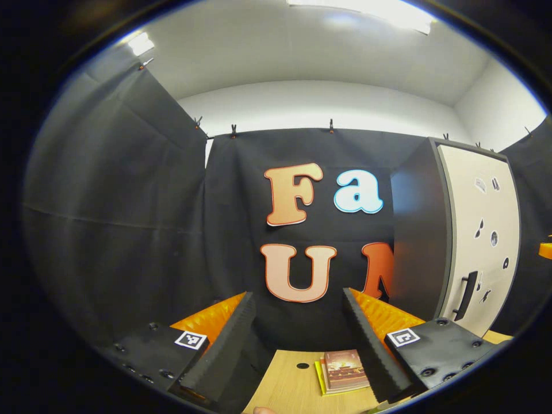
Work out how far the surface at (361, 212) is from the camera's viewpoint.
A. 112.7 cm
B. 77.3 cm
B

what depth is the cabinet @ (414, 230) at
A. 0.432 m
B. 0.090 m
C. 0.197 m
A

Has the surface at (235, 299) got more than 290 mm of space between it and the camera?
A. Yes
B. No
B

